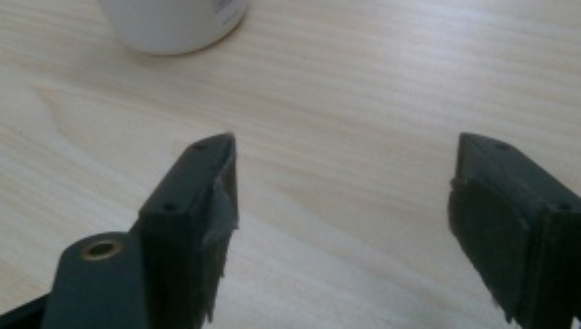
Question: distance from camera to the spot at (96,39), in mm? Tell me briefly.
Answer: From where the picture was taken, the spot at (96,39) is about 227 millimeters away.

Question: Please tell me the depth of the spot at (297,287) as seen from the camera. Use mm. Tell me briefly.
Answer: The spot at (297,287) is at a depth of 137 millimeters.

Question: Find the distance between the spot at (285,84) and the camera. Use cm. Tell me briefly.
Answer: The camera is separated from the spot at (285,84) by 18.9 centimeters.

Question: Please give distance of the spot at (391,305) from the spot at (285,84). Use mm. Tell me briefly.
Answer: As the crow flies, the spot at (391,305) to the spot at (285,84) is 101 millimeters.

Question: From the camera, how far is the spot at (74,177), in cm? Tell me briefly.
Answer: The spot at (74,177) has a depth from the camera of 17.4 centimeters.

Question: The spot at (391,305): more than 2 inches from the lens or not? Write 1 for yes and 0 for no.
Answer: 1

